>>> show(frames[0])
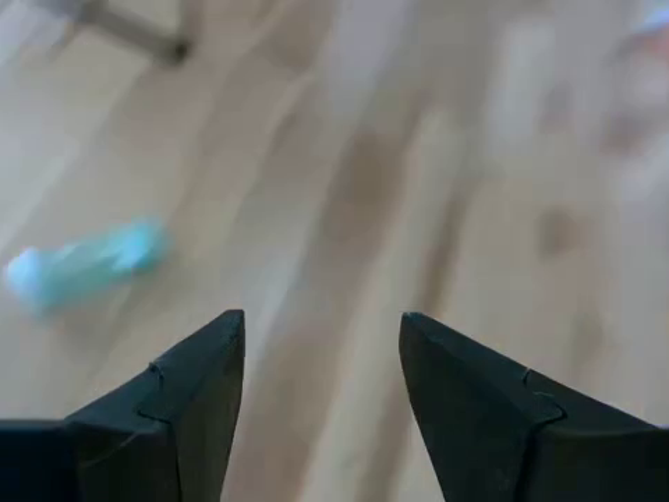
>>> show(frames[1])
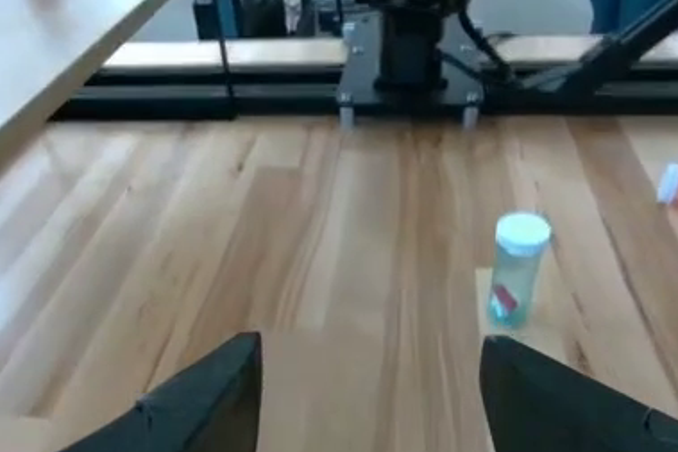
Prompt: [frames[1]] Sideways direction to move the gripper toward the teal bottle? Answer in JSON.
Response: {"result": "right"}

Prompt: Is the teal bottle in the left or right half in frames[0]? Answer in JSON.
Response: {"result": "left"}

